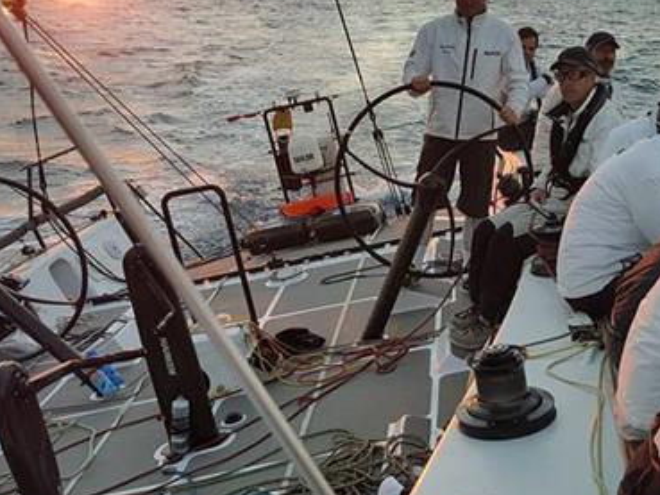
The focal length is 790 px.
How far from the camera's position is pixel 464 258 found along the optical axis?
4774 millimetres

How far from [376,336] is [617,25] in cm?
3333

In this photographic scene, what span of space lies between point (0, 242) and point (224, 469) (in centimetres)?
227

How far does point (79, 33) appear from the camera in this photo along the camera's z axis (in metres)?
33.8

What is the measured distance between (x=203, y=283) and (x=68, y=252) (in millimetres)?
852

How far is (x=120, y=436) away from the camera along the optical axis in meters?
3.43

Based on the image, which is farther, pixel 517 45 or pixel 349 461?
pixel 517 45

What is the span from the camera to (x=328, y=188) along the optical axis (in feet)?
20.9

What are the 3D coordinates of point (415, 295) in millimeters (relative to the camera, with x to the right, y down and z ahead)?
(494, 271, 4425)

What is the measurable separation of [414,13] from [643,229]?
136ft

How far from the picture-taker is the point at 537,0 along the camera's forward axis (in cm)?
6144

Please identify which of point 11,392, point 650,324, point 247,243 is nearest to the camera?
point 650,324

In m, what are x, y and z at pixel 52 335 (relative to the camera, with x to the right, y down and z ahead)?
(-1.12, 0.35, 3.36)

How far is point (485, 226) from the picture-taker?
3.61 meters

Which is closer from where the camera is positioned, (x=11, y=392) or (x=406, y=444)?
(x=11, y=392)

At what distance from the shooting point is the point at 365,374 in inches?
142

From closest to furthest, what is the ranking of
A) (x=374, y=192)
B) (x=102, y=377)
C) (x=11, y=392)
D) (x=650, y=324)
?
1. (x=650, y=324)
2. (x=11, y=392)
3. (x=102, y=377)
4. (x=374, y=192)

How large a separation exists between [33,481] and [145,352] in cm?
70

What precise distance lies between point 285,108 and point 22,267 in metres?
2.00

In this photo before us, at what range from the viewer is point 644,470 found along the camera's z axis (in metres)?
1.37

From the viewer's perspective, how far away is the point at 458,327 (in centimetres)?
339

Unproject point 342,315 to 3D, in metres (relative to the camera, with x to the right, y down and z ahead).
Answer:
(0.08, 0.38, 4.42)

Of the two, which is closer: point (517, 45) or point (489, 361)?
point (489, 361)
